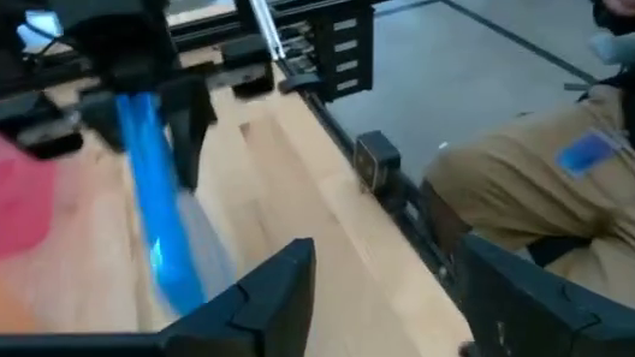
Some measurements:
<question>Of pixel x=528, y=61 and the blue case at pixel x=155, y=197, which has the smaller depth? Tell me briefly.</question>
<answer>Going with the blue case at pixel x=155, y=197.</answer>
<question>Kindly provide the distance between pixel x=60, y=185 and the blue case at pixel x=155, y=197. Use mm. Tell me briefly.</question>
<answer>Roughly 292 mm.</answer>
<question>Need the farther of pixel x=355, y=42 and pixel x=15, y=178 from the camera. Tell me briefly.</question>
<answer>pixel x=355, y=42</answer>
